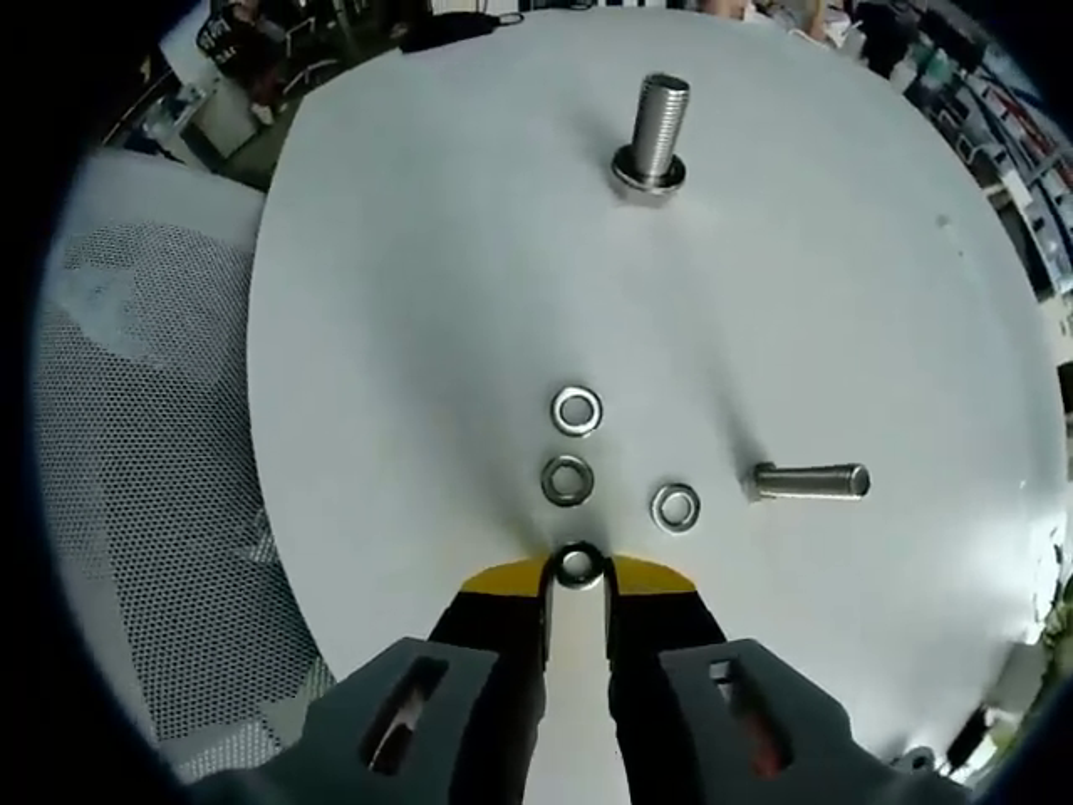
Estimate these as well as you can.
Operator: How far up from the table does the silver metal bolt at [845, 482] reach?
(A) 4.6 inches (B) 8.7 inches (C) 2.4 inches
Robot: (C) 2.4 inches
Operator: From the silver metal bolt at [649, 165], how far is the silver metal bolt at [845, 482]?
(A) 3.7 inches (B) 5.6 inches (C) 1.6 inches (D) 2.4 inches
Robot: (B) 5.6 inches
